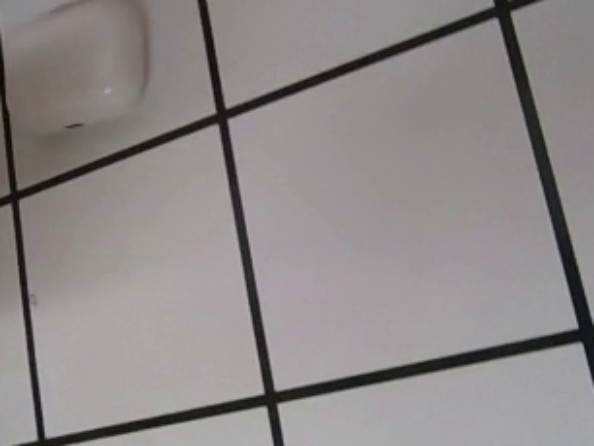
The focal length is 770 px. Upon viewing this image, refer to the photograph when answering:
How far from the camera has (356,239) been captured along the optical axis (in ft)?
0.80

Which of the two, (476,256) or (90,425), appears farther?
(90,425)

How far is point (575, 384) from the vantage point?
0.21 meters

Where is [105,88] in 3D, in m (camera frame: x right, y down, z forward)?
(-0.070, -0.049, 0.281)

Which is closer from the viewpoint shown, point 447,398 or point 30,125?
point 447,398

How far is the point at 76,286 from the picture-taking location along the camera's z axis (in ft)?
0.95

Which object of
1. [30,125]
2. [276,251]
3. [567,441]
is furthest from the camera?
[30,125]

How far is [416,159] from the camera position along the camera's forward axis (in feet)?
0.79

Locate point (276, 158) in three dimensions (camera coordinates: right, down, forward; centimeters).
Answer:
(-0.7, -2.2, 26.2)

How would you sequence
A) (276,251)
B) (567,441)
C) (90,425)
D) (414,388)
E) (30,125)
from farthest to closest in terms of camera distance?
(30,125), (90,425), (276,251), (414,388), (567,441)

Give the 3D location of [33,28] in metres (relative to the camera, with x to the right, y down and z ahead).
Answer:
(-0.106, -0.078, 0.311)

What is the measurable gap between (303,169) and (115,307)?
8.8 cm

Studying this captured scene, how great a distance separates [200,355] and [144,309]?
2.9cm

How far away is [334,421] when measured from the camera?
23.7cm

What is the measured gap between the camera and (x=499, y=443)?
0.21 metres

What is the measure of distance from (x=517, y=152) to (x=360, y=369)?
0.08m

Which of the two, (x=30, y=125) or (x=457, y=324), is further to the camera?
(x=30, y=125)

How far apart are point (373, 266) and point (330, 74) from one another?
0.07 m

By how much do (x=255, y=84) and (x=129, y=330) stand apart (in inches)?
3.90

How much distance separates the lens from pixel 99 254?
0.29 m

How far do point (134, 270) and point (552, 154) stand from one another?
14.9 centimetres

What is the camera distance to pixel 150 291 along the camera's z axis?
0.28 m

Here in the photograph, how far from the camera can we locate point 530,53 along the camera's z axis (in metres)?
0.23
